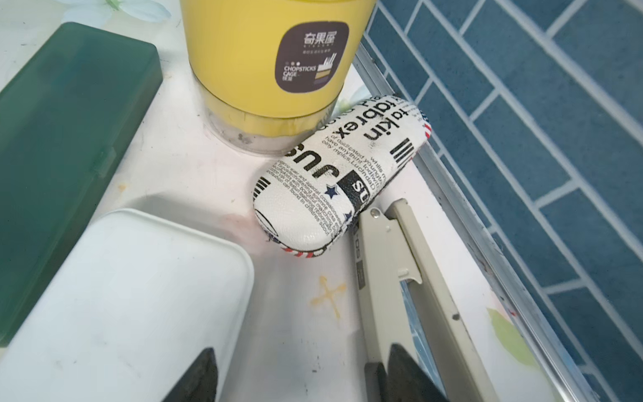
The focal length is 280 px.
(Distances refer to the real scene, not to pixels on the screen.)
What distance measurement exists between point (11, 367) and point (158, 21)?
0.275 metres

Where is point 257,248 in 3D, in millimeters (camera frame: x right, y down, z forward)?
(-43, 29, 184)

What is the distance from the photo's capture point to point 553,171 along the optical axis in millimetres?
244

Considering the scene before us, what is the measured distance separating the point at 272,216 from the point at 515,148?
0.742ft

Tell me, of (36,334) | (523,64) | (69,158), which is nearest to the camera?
(36,334)

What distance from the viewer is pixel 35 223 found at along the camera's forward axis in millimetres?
133

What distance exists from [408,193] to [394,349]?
0.165 m

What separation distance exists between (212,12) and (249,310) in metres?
0.148

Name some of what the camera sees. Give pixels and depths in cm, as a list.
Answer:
- stapler (424,285): 17.4 cm
- white pencil case (107,306): 12.1 cm

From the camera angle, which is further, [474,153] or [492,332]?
[474,153]

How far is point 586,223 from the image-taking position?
23.3cm

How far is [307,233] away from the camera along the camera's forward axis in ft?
0.550

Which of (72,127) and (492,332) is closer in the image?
(72,127)

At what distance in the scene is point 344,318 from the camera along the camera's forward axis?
17.9 centimetres

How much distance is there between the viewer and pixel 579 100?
21.9 cm

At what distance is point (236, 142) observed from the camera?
20.5 cm

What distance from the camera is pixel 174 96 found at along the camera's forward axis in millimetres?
220

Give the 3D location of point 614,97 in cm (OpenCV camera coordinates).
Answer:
(19.0, -6.4, 20.3)
